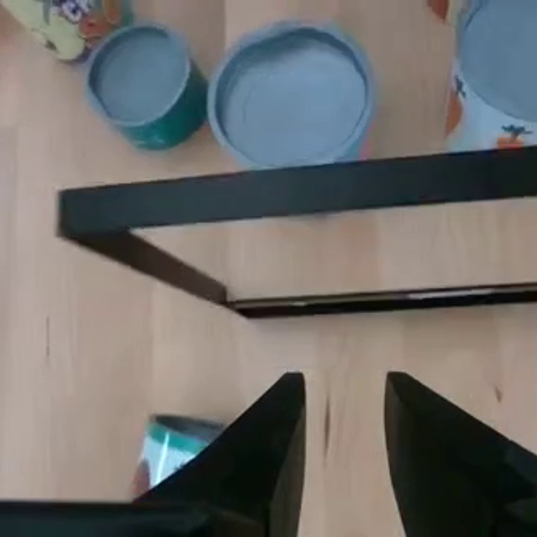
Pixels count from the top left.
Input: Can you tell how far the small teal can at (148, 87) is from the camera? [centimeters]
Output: Approximately 30.2 cm.
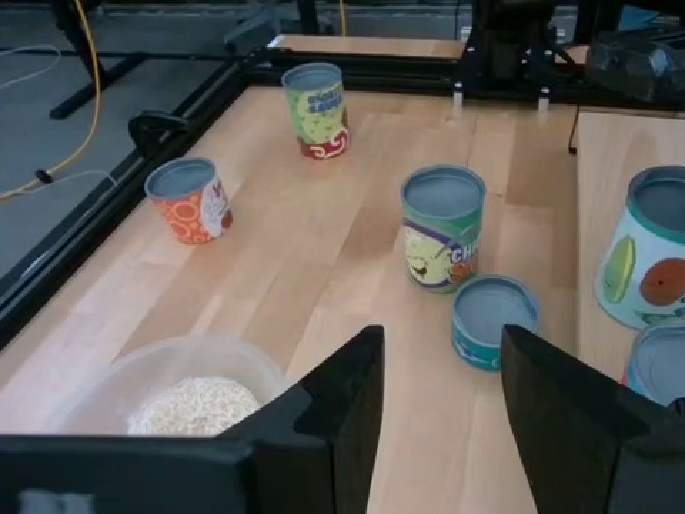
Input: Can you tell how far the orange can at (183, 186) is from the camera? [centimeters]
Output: Approximately 43.1 cm.
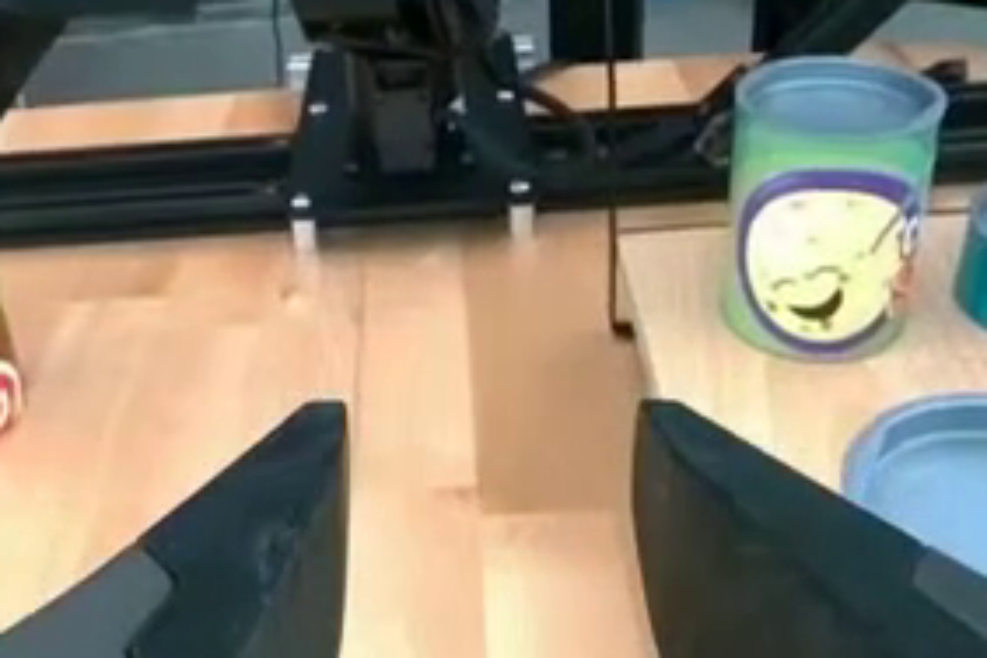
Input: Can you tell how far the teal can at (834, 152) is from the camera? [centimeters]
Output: Approximately 34.6 cm.
